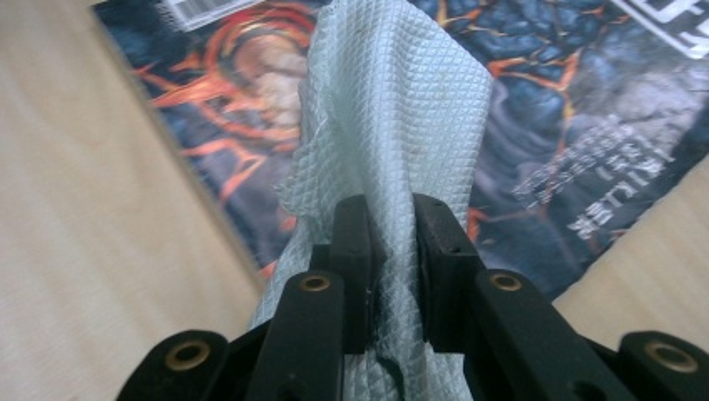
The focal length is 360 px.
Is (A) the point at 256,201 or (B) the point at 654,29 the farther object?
(B) the point at 654,29

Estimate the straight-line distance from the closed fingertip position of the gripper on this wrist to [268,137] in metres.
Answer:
0.050

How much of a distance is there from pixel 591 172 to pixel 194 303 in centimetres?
14.9

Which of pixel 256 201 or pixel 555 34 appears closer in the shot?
pixel 256 201

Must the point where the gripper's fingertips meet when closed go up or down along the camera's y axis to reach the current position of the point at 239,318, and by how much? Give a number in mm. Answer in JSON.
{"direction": "down", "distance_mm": 29}

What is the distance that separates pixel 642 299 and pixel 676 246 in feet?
0.098

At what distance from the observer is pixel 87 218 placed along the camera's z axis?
0.115 metres

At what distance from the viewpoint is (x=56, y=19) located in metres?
0.143

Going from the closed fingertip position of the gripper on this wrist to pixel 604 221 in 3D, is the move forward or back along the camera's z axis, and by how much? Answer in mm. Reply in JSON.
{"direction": "forward", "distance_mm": 22}

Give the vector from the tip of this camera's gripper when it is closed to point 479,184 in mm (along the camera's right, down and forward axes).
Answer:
(36, -12, 16)

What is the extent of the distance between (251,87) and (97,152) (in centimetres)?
5.7

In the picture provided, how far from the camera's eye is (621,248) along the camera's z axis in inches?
5.37

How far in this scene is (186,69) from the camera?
0.133 meters

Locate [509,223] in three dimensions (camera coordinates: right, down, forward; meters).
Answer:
(0.054, 0.008, 0.127)

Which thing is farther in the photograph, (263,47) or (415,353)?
(263,47)

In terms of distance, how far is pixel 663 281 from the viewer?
0.134m

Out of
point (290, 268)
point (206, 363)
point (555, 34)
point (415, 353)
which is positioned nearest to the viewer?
point (206, 363)

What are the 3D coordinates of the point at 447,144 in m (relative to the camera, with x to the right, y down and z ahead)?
(0.029, -0.017, 0.111)

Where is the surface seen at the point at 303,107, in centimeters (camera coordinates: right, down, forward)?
(-1.7, -3.0, 12.0)

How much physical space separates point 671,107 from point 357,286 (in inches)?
6.87

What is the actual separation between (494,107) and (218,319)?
0.126m

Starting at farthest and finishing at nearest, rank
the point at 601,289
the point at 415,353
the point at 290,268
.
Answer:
1. the point at 601,289
2. the point at 290,268
3. the point at 415,353

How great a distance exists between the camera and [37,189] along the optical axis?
11.7cm

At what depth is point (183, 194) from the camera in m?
0.122

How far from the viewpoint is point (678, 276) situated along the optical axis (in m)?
0.136

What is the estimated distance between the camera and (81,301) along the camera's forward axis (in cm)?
10.6

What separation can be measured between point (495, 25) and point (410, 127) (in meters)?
0.095
